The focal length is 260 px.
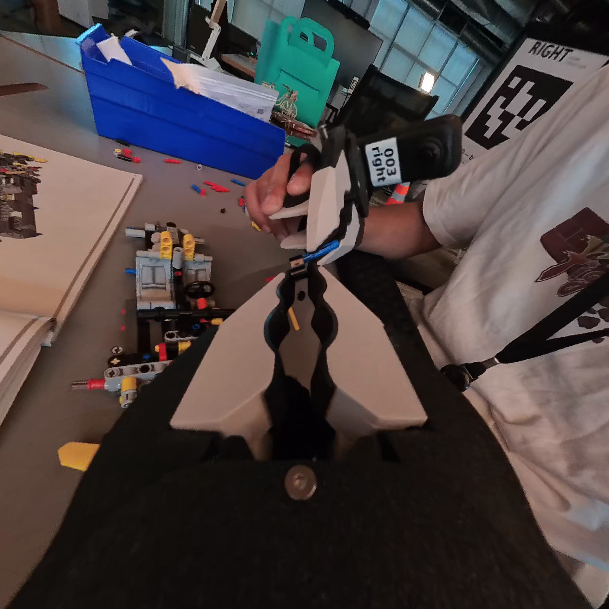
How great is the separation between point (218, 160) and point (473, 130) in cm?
65.8

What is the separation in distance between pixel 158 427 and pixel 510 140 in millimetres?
500

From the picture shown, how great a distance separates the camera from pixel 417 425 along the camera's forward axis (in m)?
0.064

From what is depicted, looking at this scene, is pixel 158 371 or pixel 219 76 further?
pixel 219 76

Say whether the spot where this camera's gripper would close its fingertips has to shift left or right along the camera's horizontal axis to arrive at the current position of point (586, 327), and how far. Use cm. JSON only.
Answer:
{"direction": "right", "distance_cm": 26.4}

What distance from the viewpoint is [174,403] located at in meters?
0.068

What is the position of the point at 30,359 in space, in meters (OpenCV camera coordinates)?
(-0.162, 0.033, 0.151)

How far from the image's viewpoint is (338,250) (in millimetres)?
166

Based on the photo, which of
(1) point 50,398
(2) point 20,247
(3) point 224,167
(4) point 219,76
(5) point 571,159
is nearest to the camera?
(1) point 50,398

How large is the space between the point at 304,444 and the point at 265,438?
30 millimetres

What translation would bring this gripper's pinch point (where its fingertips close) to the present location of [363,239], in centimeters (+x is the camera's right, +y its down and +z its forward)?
(9.6, -9.1, 26.3)

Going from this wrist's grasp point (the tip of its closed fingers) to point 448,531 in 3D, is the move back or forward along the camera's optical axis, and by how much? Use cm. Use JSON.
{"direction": "back", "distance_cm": 10.9}

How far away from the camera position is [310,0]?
184.32 inches

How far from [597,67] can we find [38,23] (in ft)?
15.317

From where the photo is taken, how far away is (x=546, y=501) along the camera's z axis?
0.247 meters

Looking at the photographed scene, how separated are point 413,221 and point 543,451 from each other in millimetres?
340

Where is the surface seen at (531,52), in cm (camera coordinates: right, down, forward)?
(49.9, -55.5, 56.2)

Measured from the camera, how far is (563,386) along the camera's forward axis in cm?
24.7

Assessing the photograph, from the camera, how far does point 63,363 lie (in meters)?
0.165

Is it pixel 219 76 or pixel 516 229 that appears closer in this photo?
pixel 516 229

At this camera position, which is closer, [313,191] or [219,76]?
[313,191]

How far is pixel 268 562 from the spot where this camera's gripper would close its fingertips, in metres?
0.125

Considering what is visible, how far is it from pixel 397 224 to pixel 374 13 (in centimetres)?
729.2

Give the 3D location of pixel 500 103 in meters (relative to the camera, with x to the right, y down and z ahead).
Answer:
(0.470, -0.484, 0.614)

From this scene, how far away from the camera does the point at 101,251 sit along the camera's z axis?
0.768 feet

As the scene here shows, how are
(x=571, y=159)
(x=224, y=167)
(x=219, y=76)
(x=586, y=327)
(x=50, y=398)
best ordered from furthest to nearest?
(x=224, y=167) > (x=219, y=76) > (x=571, y=159) > (x=586, y=327) > (x=50, y=398)

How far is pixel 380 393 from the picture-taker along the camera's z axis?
0.235 feet
